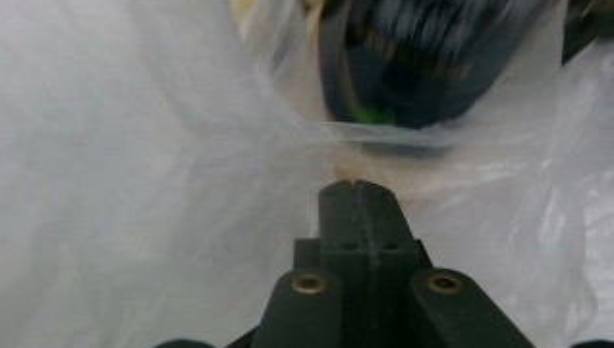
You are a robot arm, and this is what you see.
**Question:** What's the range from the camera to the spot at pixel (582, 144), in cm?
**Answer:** 18.8 centimetres

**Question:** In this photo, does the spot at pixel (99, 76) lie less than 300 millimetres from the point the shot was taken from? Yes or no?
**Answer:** Yes

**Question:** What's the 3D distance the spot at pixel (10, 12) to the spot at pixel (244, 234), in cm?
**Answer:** 14.0 centimetres

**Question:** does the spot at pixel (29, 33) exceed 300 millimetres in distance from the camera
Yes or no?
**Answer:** No

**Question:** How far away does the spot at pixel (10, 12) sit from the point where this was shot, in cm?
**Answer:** 18.3 centimetres

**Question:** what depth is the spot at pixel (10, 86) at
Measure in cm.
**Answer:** 16.9 centimetres

